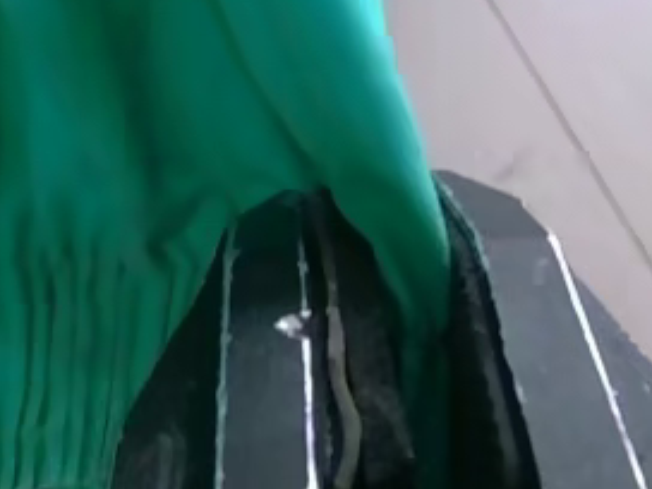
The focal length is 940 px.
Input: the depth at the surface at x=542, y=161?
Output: About 7.9 inches.
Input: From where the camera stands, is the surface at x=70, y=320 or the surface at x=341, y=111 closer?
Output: The surface at x=341, y=111.
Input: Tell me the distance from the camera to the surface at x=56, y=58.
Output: About 3.9 inches.
